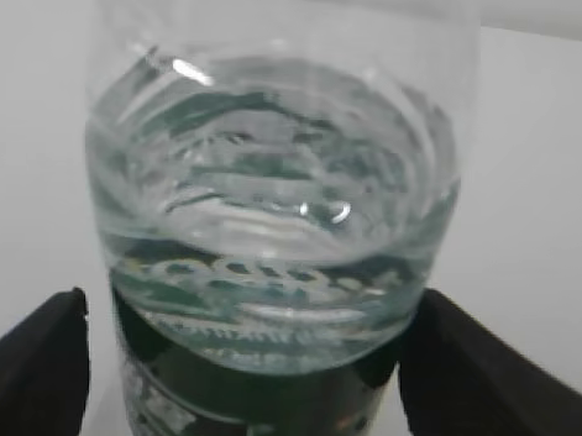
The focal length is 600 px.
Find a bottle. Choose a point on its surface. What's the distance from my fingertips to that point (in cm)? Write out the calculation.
Where the fingertips would meet: pixel (240, 317), depth ≈ 12.1 cm
Bottle: pixel (283, 67), depth ≈ 31.8 cm
Forward = object depth − fingertip depth = 31.8 − 12.1 = 19.7 cm
Right of the fingertips ≈ 2.1 cm
Down from the fingertips ≈ -9.0 cm
Straight-line distance = √(forward² + right² + down²) = √(19.7² + 2.1² + (-9.0)²) = 21.8 cm
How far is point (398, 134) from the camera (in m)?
0.279
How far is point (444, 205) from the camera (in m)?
0.242
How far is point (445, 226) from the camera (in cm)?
23.2
